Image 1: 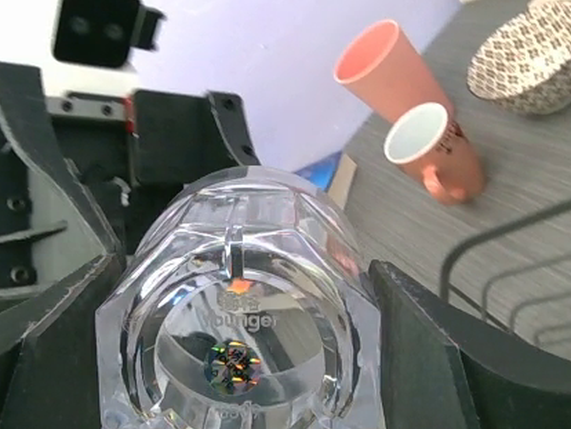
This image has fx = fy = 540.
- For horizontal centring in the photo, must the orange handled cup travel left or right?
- Left
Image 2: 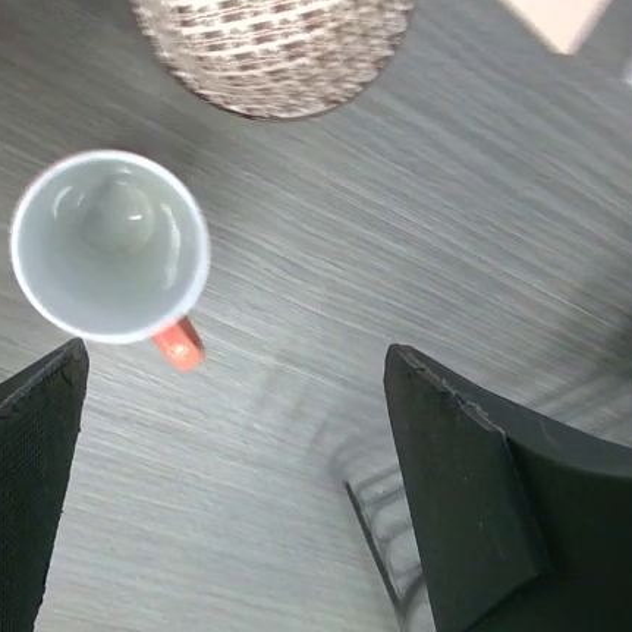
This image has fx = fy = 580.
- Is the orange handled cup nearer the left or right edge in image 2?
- Left
